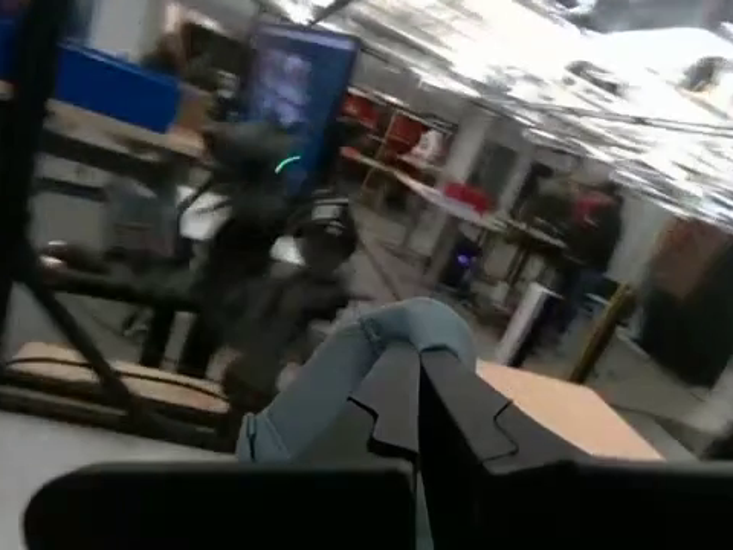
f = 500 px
<question>From where the camera stands, is pixel x=403, y=396 or pixel x=57, y=32 closer?</question>
<answer>Pixel x=403, y=396</answer>
<question>which of pixel x=324, y=52 and pixel x=32, y=507 does the camera see from farther away</question>
<answer>Pixel x=324, y=52</answer>
<question>Which is nearer to the camera, would you say: pixel x=324, y=439 or pixel x=67, y=321?</question>
<answer>Pixel x=324, y=439</answer>
